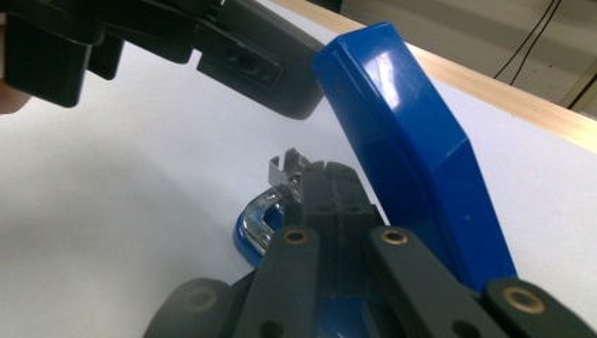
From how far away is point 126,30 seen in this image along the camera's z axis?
0.240 feet

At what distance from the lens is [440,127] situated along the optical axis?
0.09 meters

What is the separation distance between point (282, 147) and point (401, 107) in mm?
120

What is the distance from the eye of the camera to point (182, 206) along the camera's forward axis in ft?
0.53

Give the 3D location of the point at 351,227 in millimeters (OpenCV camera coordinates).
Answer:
(12, 14, 71)

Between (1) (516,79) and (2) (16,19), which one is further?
(1) (516,79)

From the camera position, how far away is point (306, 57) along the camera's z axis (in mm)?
89

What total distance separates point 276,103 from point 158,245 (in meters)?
0.10

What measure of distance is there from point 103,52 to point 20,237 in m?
0.10

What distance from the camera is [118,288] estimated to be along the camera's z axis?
129 mm

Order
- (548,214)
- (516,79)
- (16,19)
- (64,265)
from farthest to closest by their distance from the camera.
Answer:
1. (516,79)
2. (548,214)
3. (64,265)
4. (16,19)

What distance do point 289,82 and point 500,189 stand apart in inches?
6.28

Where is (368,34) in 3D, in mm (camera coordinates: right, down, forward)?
(19, -37, 84)

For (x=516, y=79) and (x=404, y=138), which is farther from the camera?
(x=516, y=79)

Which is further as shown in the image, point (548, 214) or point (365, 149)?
point (548, 214)

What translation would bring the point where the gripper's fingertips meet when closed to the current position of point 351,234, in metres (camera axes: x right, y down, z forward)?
(0.004, 0.009, -0.041)

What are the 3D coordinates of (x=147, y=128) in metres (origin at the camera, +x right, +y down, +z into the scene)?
(-0.100, -0.026, 0.202)

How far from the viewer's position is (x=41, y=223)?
0.485 feet

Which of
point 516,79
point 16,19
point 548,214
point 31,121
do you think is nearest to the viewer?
point 16,19

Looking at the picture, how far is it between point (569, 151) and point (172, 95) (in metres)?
0.29

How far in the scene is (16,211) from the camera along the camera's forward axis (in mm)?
152

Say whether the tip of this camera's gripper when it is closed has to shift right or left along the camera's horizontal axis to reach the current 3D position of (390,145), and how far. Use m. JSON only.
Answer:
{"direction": "right", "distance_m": 0.017}

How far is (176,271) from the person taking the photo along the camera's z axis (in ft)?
0.44

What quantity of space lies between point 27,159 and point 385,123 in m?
0.20

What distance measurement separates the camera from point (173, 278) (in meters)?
0.13

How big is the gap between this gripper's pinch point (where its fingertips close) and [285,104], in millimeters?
34

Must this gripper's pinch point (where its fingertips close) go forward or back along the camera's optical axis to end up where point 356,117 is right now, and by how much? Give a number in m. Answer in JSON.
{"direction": "back", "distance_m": 0.026}
